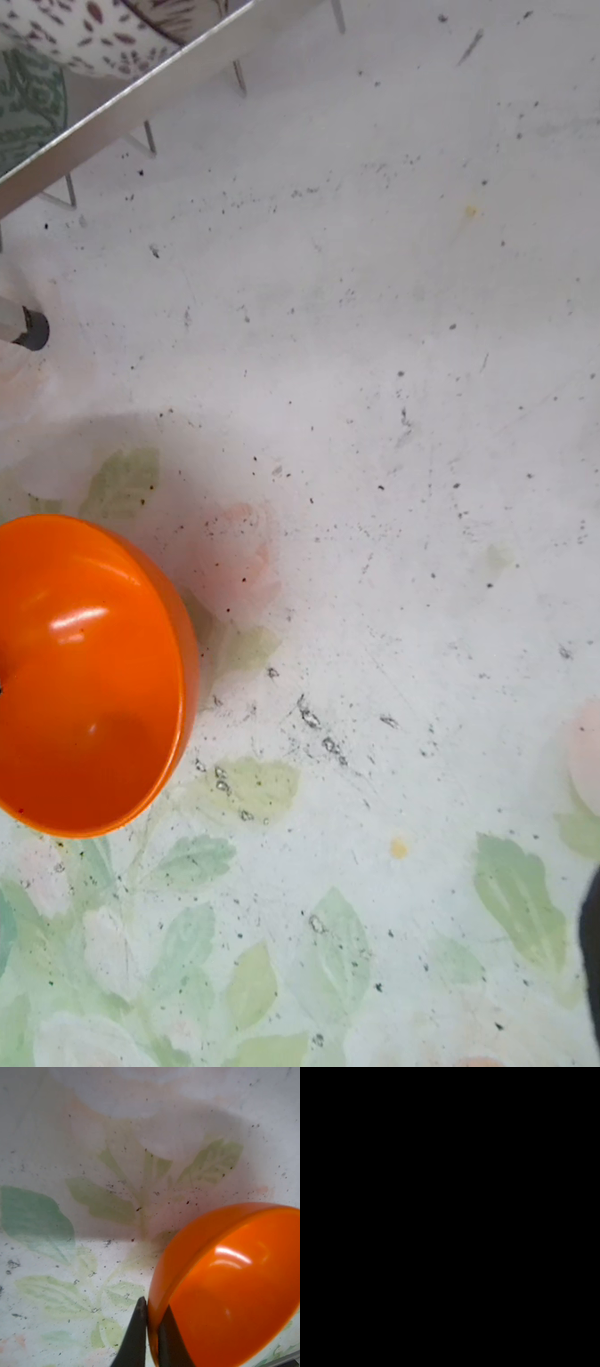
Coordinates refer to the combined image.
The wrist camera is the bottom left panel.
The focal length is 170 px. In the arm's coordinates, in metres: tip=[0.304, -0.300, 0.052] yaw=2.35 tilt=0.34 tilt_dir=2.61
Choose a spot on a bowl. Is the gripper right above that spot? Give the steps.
Bowl: at (243, 1288)
Where the gripper would land: (134, 1262)
Error right in the image: about 0.081 m
Error up in the image: about -0.021 m
Image right, in the arm's axes = (cos(yaw), sin(yaw)) = (cos(2.35), sin(2.35)) = (-0.703, 0.711)
Image up, in the arm's axes = (-sin(yaw), cos(yaw)) = (-0.711, -0.703)
Move = error right * image right + error up * image up = 0.081 * (-0.703, 0.711) + (-0.021) * (-0.711, -0.703) = (-0.042, 0.072) m
Goal = tip + move = (0.304, -0.300) + (-0.042, 0.072) = (0.262, -0.228) m
Length of the move = sqrt((-0.042)^2 + 0.072^2) = 0.083 m
Lined up (within 0.02 m)? 0.083 >= 0.02, so no
